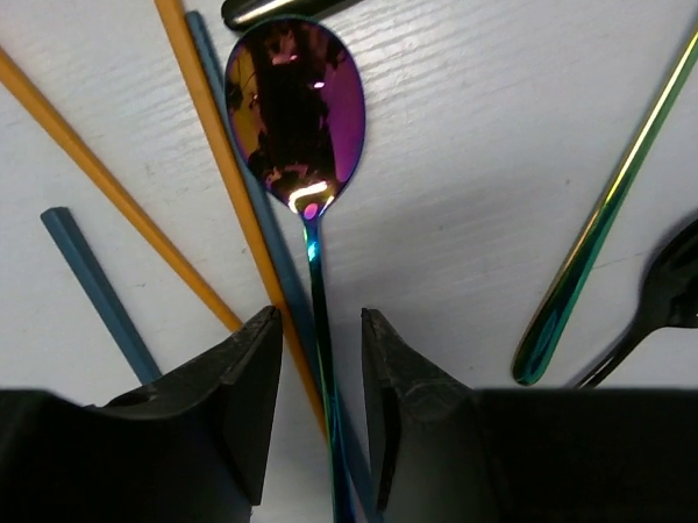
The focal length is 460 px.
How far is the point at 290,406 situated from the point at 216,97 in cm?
10.8

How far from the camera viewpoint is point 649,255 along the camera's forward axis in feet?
0.48

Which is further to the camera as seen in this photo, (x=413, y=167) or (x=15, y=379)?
(x=15, y=379)

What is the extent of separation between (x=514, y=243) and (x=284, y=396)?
3.74 inches

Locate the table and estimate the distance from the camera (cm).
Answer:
(485,112), 13.9 cm

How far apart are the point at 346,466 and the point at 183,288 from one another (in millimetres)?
87

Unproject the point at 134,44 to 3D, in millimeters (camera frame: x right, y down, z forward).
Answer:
(-66, -67, 139)

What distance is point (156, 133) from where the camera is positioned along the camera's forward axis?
144 millimetres

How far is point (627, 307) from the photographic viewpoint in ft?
0.49

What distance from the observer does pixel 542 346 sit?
0.15 m

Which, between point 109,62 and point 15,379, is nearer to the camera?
point 109,62

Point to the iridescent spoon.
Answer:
(297,112)

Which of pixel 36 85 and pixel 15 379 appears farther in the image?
pixel 15 379

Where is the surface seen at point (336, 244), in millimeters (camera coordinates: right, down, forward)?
(-4, -6, 150)

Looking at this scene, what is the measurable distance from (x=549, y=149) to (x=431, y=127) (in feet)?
0.12

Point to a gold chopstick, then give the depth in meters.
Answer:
(215, 135), 0.142 meters

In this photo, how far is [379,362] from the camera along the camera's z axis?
104 millimetres

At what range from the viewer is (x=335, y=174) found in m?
0.13

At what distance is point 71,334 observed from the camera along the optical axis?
0.16 meters

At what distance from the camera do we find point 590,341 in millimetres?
154
